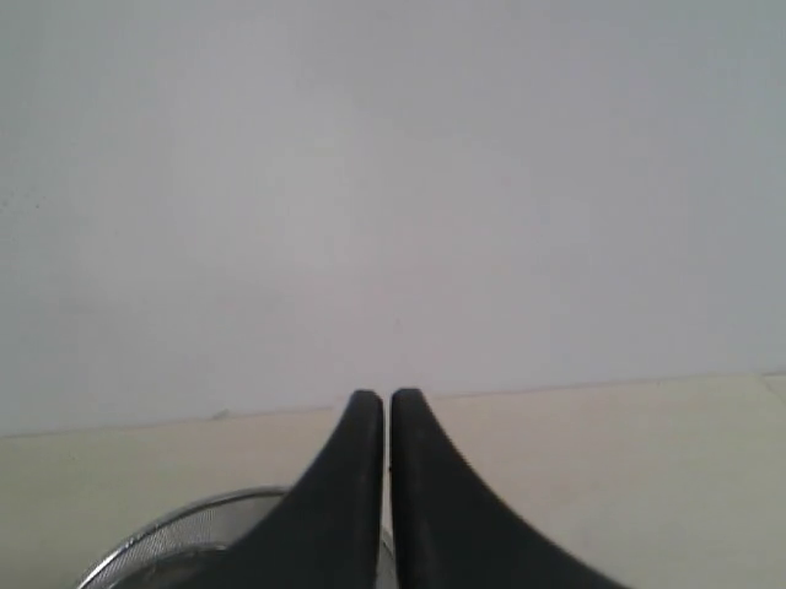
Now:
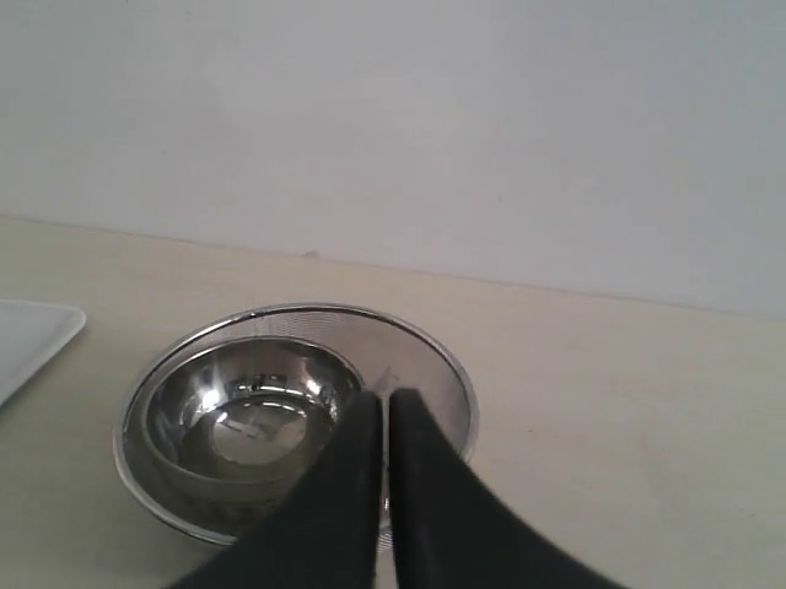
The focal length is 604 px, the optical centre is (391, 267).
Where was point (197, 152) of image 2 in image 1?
[77, 336]
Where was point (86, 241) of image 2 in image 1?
out of view
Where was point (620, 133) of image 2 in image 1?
[494, 242]
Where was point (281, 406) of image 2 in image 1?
out of view
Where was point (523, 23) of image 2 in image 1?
[381, 161]
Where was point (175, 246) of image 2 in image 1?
[69, 438]
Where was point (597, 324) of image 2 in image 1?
[518, 428]
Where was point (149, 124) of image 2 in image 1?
[20, 318]
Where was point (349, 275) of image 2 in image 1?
[263, 429]
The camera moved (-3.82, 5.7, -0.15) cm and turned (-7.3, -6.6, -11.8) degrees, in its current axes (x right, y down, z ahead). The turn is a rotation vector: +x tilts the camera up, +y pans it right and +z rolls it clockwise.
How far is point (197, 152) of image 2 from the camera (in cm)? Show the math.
Same point in image 1: (77, 336)
Lens distortion: small
Without the rotation = (77, 336) rotated by (7.3, 6.6, 11.8) degrees = (161, 202)
Shift in y = 202 - 152 = 50 px
Pixels from centre = 202 - 267 = -65 px
Depth = (focal length · move down - pixels from centre · move ahead) / shift = (604 · 5.7 - (-65) · (-0.15)) / 50 = (3442.8 - 9.75) / 50 = 3433.05 / 50 = 68.7 cm
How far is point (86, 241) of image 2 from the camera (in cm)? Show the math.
Same point in image 1: out of view, so can't triangulate
Depth ≈ 73.4 cm
